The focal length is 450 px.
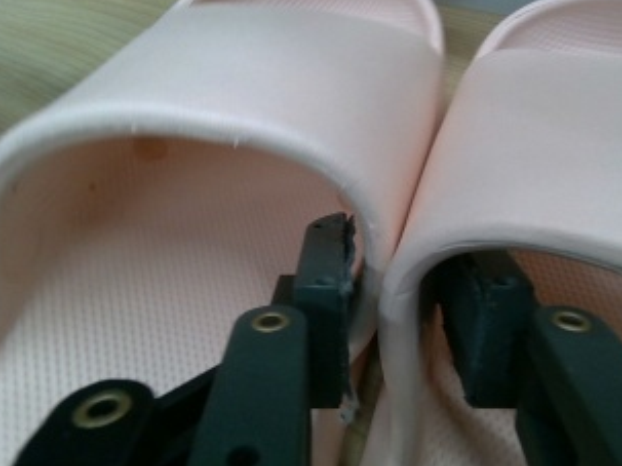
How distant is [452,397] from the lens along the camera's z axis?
0.100m

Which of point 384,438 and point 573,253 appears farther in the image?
point 384,438

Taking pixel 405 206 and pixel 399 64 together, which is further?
pixel 399 64

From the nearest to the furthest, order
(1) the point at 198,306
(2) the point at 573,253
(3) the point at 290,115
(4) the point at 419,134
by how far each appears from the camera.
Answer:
(2) the point at 573,253, (3) the point at 290,115, (4) the point at 419,134, (1) the point at 198,306

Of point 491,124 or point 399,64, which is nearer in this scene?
point 491,124

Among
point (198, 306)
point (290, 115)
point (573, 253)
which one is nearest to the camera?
point (573, 253)

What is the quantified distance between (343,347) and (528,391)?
3.2cm

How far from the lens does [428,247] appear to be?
0.254 feet

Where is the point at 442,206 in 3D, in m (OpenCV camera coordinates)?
(0.024, -0.005, 0.080)

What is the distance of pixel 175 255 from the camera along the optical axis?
167 mm

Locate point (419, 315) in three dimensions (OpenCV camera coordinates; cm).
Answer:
(2.2, 1.6, 8.8)

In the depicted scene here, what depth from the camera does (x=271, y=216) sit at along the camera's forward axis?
171 mm

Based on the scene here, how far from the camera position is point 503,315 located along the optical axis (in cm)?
7.1

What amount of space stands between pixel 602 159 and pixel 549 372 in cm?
4.5

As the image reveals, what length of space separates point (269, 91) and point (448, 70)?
0.120 m

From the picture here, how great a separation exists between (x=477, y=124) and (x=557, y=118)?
1.7 cm

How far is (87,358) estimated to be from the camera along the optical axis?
0.130 meters

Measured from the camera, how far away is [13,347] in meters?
0.129

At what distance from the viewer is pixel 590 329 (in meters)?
0.064

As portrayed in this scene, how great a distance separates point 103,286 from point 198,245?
1.34 inches

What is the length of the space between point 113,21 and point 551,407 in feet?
0.973

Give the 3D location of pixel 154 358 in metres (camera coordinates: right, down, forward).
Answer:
(-0.045, 0.036, 0.134)

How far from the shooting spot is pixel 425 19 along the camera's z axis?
6.82 inches
